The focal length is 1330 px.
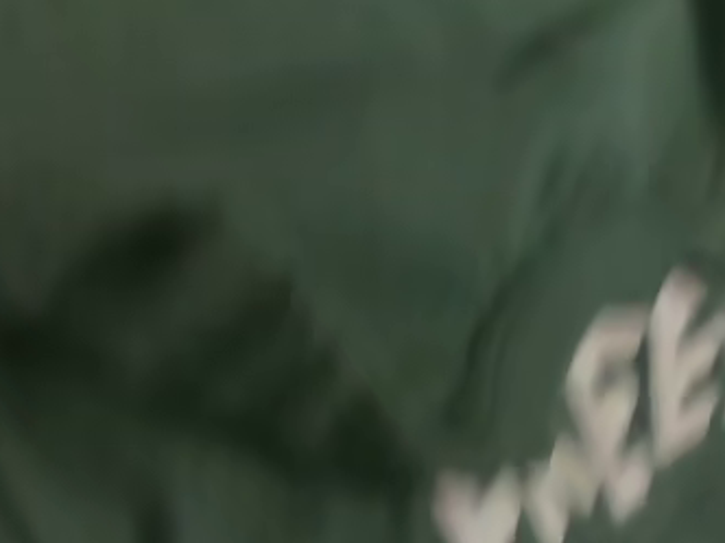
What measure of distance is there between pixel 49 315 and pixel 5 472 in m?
0.03

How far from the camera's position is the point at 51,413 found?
0.26 meters

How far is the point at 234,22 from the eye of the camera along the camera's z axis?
319 millimetres

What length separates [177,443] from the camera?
0.28 metres

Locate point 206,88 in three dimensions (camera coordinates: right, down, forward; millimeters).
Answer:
(-35, -41, 303)

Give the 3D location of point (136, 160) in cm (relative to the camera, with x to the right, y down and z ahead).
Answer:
(-4.7, -2.3, 27.6)

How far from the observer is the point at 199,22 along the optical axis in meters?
0.31

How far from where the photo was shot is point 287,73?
330 mm

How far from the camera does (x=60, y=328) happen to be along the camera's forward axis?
253 millimetres

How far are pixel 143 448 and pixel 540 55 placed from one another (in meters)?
0.23

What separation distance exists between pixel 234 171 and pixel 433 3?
0.12m

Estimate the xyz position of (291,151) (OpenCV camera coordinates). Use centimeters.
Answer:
(-1.7, -2.9, 32.2)

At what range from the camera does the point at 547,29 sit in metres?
0.46

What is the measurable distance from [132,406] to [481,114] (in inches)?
6.72

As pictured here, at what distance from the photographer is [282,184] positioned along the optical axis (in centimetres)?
31.4

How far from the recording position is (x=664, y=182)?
19.75 inches
